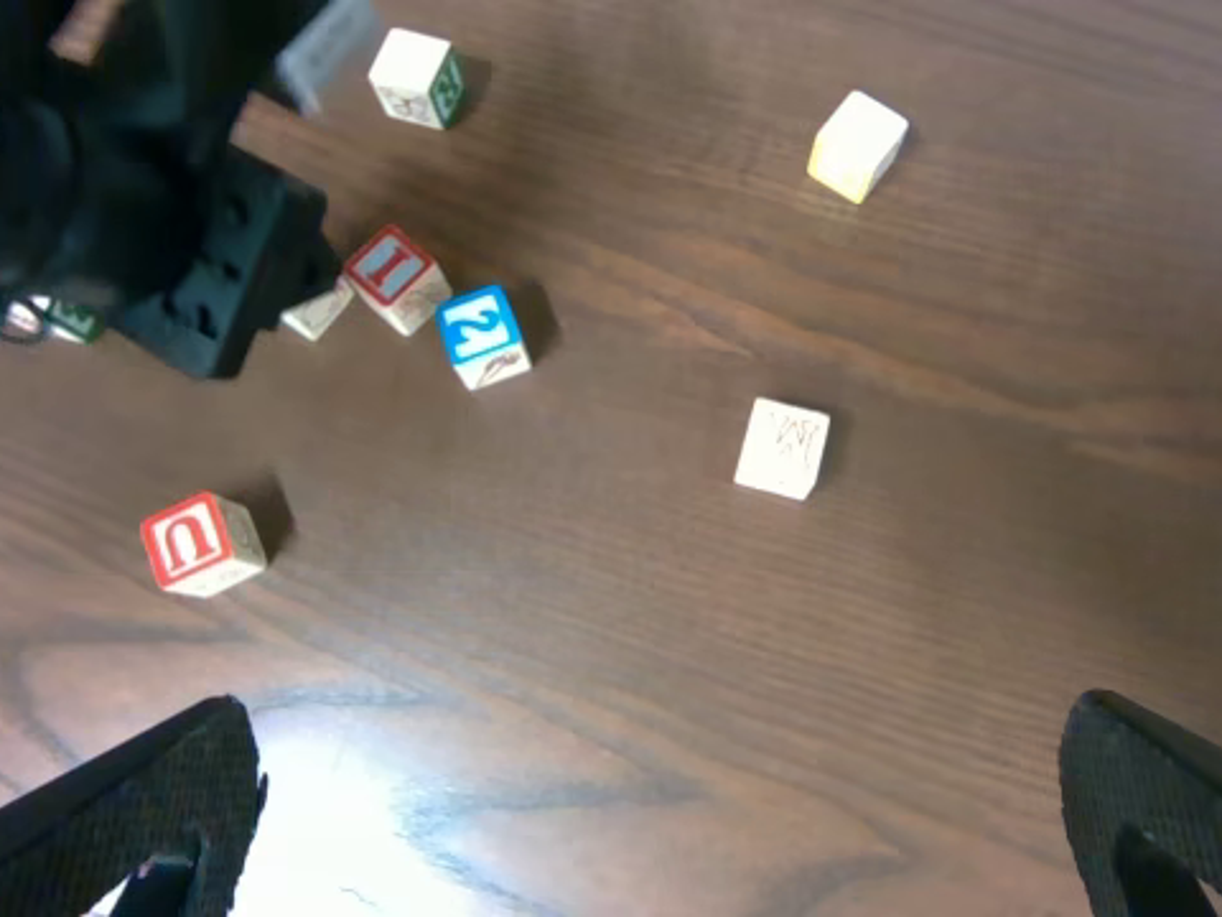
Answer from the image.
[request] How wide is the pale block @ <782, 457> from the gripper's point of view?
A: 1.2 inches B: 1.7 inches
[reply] A: 1.2 inches
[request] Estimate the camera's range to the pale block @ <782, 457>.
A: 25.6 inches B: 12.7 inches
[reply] B: 12.7 inches
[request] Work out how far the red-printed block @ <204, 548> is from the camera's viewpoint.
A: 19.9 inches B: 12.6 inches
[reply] B: 12.6 inches
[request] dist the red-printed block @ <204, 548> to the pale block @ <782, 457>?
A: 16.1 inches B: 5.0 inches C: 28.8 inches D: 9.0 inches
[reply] D: 9.0 inches
